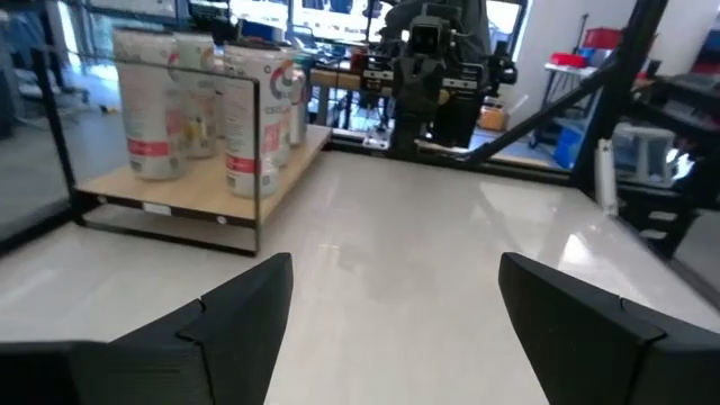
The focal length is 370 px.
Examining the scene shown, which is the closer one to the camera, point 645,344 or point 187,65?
point 645,344

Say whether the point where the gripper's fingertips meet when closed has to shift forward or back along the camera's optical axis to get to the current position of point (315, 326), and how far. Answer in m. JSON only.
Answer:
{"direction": "forward", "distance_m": 0.201}

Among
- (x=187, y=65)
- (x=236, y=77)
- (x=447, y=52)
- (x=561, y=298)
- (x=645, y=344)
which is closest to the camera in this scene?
(x=645, y=344)

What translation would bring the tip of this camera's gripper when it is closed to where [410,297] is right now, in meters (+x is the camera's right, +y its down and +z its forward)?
(0.036, 0.071, 0.253)

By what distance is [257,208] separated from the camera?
35.9cm

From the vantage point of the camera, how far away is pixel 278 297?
3.64 inches

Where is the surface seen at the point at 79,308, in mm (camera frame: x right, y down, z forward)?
(-228, 82, 290)

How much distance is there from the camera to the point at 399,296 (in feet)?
1.190

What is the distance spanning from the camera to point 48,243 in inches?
14.03

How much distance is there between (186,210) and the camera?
36.7 cm

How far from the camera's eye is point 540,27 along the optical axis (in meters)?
3.800

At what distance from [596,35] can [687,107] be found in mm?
3673

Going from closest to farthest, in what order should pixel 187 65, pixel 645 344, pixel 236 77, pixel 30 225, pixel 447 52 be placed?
pixel 645 344
pixel 236 77
pixel 30 225
pixel 187 65
pixel 447 52

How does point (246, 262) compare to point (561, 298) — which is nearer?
point (561, 298)

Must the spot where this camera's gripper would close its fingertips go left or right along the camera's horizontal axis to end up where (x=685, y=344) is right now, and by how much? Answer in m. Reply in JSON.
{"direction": "right", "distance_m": 0.040}

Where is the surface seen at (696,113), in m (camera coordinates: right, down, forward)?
(0.623, -0.175, 0.673)

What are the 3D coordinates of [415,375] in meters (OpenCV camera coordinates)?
(0.040, 0.129, 0.278)

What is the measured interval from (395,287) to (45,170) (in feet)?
8.882

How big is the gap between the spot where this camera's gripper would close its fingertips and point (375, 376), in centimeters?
19.5

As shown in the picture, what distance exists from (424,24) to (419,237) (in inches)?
12.37

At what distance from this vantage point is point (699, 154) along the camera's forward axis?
660mm

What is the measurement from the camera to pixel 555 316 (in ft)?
0.266

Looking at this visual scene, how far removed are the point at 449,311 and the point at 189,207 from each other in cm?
27.8

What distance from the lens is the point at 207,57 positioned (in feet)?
1.447

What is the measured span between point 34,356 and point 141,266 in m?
0.364

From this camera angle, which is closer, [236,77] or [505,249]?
[236,77]

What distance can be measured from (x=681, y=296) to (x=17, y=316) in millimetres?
642
